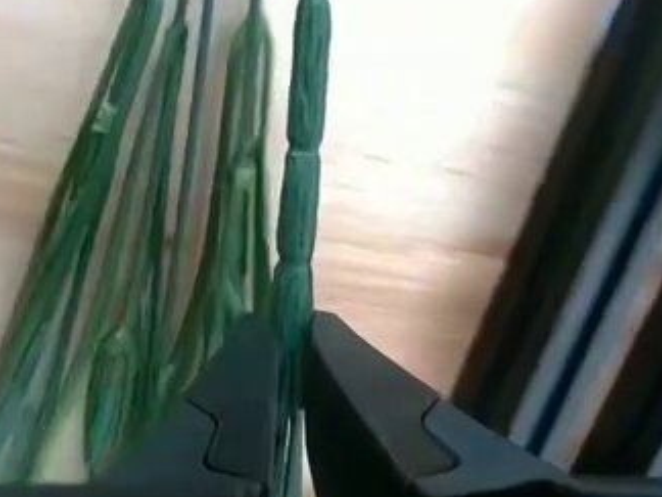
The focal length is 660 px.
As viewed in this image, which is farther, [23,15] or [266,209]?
[266,209]

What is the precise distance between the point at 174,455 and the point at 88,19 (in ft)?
0.27

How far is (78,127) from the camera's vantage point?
0.11m

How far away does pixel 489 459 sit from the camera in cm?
6.4

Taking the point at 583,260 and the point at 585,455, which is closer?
the point at 583,260

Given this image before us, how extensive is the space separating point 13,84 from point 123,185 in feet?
0.09

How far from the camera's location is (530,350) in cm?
17.0

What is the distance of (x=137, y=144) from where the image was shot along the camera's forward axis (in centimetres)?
11.8

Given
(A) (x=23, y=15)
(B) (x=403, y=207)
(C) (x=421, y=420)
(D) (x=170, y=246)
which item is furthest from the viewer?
(B) (x=403, y=207)

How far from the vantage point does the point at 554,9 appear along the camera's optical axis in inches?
5.88

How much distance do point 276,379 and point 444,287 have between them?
8.8 centimetres

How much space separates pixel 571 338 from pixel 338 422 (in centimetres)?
10.3

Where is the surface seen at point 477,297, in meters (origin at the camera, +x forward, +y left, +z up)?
(0.168, -0.035, -0.012)

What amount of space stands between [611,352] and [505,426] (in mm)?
34

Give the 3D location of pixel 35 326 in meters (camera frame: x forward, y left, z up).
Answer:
(0.121, 0.057, -0.015)

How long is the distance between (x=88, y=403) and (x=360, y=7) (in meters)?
0.10

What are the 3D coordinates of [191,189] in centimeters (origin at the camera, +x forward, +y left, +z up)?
(12.4, 2.7, 1.1)

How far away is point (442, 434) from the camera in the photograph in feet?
0.22

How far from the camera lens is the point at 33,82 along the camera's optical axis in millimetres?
108

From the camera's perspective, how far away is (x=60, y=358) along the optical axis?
12.5 cm

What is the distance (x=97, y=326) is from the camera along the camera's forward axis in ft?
0.41

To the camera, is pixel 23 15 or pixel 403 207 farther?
pixel 403 207

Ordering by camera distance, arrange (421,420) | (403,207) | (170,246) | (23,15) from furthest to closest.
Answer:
1. (403,207)
2. (170,246)
3. (23,15)
4. (421,420)
